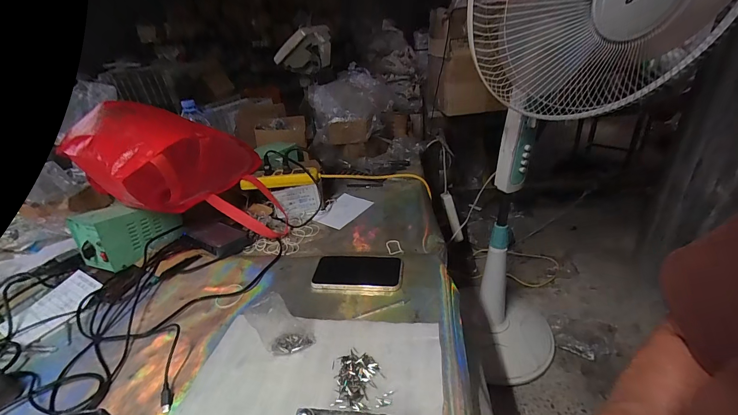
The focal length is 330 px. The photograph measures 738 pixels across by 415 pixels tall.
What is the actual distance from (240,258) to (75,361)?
0.858 ft

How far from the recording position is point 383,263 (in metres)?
0.565

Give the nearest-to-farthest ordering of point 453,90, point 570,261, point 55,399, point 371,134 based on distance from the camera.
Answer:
point 55,399 → point 453,90 → point 371,134 → point 570,261

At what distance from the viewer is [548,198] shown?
4.924ft

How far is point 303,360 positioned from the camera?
1.413 feet

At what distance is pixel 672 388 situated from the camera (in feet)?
0.799

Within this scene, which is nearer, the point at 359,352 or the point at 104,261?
the point at 359,352

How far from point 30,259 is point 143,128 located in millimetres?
386

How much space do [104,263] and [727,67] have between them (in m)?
1.190

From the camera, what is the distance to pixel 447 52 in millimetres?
824

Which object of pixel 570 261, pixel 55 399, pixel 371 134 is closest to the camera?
pixel 55 399

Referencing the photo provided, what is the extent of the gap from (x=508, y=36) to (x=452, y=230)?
0.750m

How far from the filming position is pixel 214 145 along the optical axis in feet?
2.096

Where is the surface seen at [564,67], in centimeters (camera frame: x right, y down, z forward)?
(29.9, -21.4, 50.6)

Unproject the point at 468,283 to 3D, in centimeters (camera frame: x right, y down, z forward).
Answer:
(36.0, 27.4, 119.6)

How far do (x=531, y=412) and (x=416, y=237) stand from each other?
0.574 meters

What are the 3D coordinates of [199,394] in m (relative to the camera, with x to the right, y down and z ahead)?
(-0.205, 0.226, 0.402)

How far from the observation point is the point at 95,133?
1.860ft

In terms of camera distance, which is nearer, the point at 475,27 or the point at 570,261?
the point at 475,27

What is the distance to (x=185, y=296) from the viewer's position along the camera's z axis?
0.555 m

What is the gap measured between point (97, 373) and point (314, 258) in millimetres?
332

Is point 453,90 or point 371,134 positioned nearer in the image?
point 453,90

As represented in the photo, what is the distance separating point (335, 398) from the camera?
382 mm
